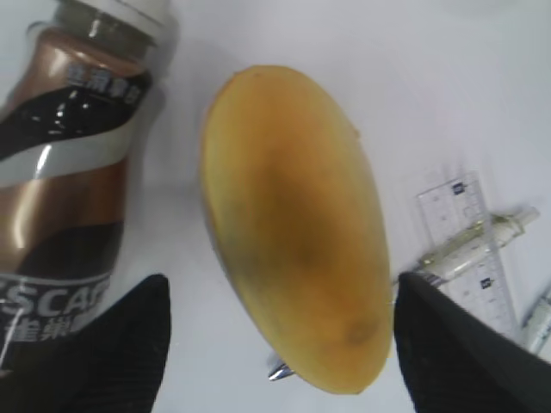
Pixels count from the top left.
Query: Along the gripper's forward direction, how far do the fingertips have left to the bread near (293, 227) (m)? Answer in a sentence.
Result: For the fingertips to be even with the bread near (293, 227), the arm must advance 0.010 meters.
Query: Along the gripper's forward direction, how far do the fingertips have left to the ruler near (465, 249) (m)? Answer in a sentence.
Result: For the fingertips to be even with the ruler near (465, 249), the arm must advance 0.071 meters.
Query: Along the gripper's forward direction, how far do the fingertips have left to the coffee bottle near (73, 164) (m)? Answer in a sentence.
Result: For the fingertips to be even with the coffee bottle near (73, 164), the arm must advance 0.018 meters.
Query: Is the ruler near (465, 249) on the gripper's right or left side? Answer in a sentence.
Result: For alignment with the ruler near (465, 249), the direction of travel is right.
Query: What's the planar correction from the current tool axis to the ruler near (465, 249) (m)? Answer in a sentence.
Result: The sideways and vertical offset from the gripper's axis to the ruler near (465, 249) is 0.083 meters to the right and 0.021 meters down.
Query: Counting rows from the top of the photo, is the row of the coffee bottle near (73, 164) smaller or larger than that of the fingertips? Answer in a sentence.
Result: The row number is smaller for the coffee bottle near (73, 164).
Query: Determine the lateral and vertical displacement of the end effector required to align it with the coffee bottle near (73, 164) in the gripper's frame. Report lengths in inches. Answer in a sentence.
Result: The alignment correction needed for the coffee bottle near (73, 164) in the end effector's frame is 2.4 inches to the left and 1.4 inches up.
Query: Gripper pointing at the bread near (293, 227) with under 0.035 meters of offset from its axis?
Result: Yes
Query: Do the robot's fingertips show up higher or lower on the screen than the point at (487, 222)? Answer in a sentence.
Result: In the frame, the robot's fingertips appear lower than the point at (487, 222).
